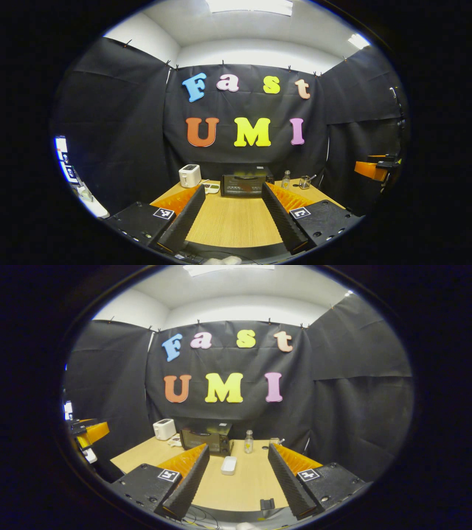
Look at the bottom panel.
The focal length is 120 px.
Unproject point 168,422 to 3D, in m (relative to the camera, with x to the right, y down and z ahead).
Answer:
(-0.604, 0.212, 0.902)

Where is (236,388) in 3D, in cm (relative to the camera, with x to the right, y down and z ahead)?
(0.0, -12.8, 106.6)

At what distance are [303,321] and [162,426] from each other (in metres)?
2.081

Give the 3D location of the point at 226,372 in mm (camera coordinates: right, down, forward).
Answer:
(-100, -300, 1069)

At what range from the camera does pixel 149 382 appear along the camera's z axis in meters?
1.047

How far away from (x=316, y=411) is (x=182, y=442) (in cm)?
120.6

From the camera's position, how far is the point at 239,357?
1051 millimetres

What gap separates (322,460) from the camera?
0.718m

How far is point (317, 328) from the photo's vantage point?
759mm

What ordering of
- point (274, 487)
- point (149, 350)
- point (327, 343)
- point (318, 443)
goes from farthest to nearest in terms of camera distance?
point (149, 350)
point (318, 443)
point (327, 343)
point (274, 487)

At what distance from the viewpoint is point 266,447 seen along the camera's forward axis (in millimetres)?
829

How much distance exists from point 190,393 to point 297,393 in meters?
1.030

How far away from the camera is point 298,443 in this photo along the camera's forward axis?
1059 mm

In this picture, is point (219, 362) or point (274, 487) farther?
point (219, 362)

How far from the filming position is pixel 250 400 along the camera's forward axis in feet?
3.463

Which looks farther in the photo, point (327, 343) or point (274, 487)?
point (327, 343)

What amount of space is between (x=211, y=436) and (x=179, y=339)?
3.895 feet

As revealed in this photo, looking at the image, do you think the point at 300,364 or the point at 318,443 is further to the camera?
the point at 300,364

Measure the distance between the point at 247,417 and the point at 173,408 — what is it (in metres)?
0.758

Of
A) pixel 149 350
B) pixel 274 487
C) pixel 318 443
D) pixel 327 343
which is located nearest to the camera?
pixel 274 487

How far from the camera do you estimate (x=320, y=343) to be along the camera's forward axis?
799mm

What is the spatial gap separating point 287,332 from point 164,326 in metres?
1.570

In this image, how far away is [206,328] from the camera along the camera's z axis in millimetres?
1031
